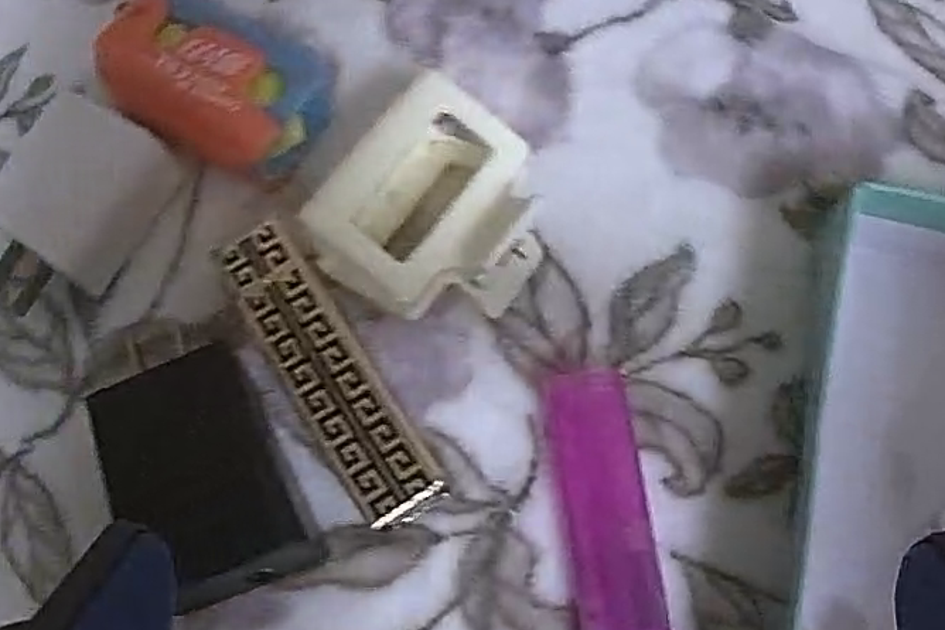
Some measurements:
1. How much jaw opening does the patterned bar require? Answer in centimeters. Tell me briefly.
I'd estimate 2.1 centimetres.
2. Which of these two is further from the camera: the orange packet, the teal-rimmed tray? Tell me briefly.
Farther: the orange packet
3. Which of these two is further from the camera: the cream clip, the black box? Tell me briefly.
The cream clip is deeper.
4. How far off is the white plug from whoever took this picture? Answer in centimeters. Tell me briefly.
It's roughly 19.5 centimetres from the lens.
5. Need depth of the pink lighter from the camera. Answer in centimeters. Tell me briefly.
18.7 centimetres from the camera.
